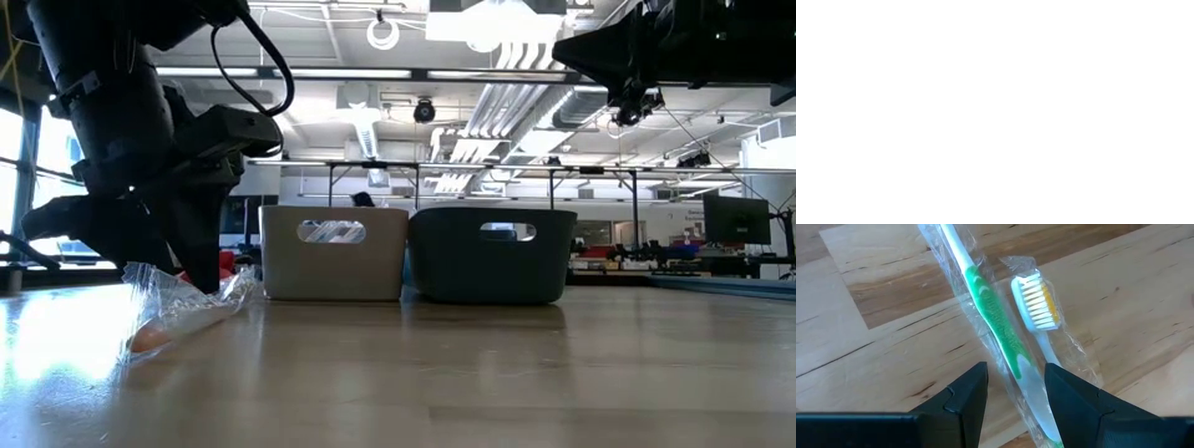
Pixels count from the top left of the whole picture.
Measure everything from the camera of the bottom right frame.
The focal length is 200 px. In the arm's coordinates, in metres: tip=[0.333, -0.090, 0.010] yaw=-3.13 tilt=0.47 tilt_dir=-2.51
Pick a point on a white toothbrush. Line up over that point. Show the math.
White toothbrush: pixel (1039, 312)
Spot straight below the gripper: (1015, 373)
Offset right in the picture ≈ 0.009 m
Offset up in the picture ≈ 0.033 m
Picture right, in the arm's axes = (cos(yaw), sin(yaw)) = (cos(-3.13), sin(-3.13)) = (-1.000, -0.012)
Picture up, in the arm's axes = (-sin(yaw), cos(yaw)) = (0.012, -1.000)
Move = offset right × picture right + offset up × picture up = 0.009 × (-1.000, -0.012) + 0.033 × (0.012, -1.000) = (-0.009, -0.033) m
New position = tip + move = (0.333, -0.090) + (-0.009, -0.033) = (0.324, -0.123) m
Distance to move = √((-0.009)² + (-0.033)²) = 0.034 m
Lined up already (within 0.02 m)? 0.034 ≥ 0.02, so no
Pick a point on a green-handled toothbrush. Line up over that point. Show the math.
Green-handled toothbrush: pixel (992, 324)
Spot straight below the gripper: (1015, 373)
Offset right in the picture ≈ -0.014 m
Offset up in the picture ≈ 0.026 m
Picture right, in the arm's axes = (cos(yaw), sin(yaw)) = (cos(-3.13), sin(-3.13)) = (-1.000, -0.012)
Picture up, in the arm's axes = (-sin(yaw), cos(yaw)) = (0.012, -1.000)
Move = offset right × picture right + offset up × picture up = -0.014 × (-1.000, -0.012) + 0.026 × (0.012, -1.000) = (0.014, -0.026) m
New position = tip + move = (0.333, -0.090) + (0.014, -0.026) = (0.347, -0.116) m
Distance to move = √(0.014² + (-0.026)²) = 0.030 m
Lined up already (within 0.02 m)? 0.030 ≥ 0.02, so no
